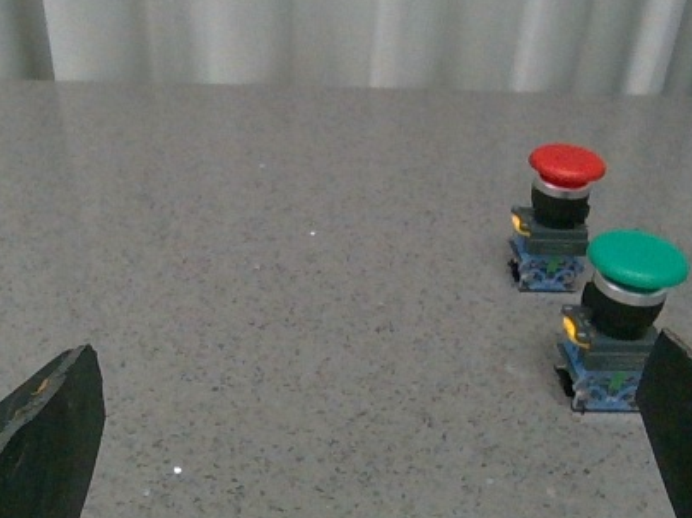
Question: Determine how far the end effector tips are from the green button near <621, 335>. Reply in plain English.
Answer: The gap is 22.0 centimetres.

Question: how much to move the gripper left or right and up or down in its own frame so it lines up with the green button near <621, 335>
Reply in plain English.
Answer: Shift 12.4 centimetres to the right and 11.6 centimetres down.

